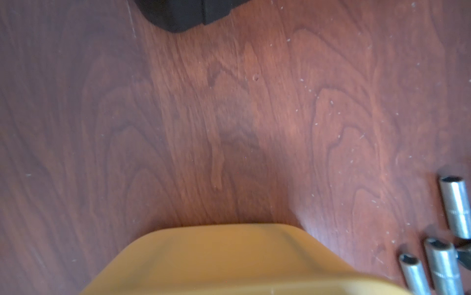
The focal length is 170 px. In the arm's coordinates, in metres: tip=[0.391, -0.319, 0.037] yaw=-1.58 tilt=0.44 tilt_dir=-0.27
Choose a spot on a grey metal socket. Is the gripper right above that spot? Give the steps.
Grey metal socket: pixel (411, 263)
Going straight down, the gripper lands at: (229, 225)
Error right in the picture ≈ 0.143 m
Error up in the picture ≈ -0.035 m
Picture right, in the arm's axes = (cos(yaw), sin(yaw)) = (cos(-1.58), sin(-1.58)) = (-0.009, -1.000)
Picture up, in the arm's axes = (-sin(yaw), cos(yaw)) = (1.000, -0.009)
Move = error right × picture right + error up × picture up = 0.143 × (-0.009, -1.000) + (-0.035) × (1.000, -0.009) = (-0.036, -0.143) m
New position = tip + move = (0.391, -0.319) + (-0.036, -0.143) = (0.355, -0.462) m
Distance to move = √((-0.036)² + (-0.143)²) = 0.147 m
Lined up (within 0.02 m)? 0.147 ≥ 0.02, so no
